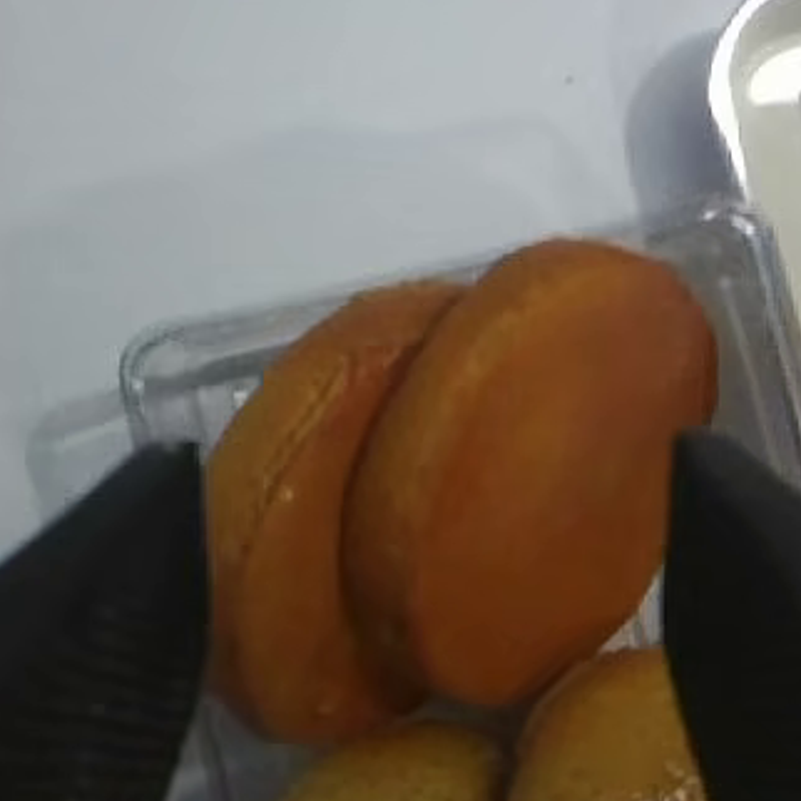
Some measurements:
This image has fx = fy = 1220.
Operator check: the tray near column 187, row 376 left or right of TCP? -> left
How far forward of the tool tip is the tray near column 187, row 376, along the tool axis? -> 0.157 m
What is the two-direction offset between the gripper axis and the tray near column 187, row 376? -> left: 0.055 m, then down: 0.054 m
